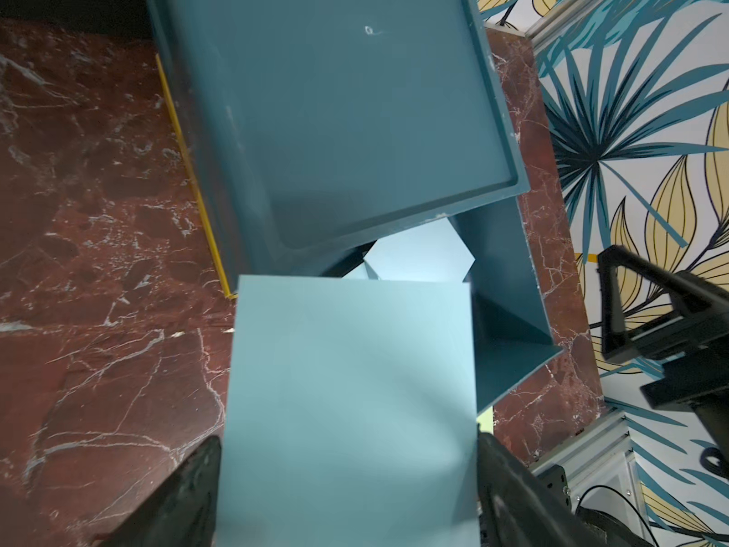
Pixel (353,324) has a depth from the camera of 92 millimeters.
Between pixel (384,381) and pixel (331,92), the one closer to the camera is pixel (384,381).
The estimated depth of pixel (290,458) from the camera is 85 millimeters.
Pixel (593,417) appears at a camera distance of 599 millimeters.
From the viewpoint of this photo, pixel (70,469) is 247 millimeters away.
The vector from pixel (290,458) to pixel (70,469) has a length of 303 millimeters.
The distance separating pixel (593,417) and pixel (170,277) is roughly 736 millimeters.
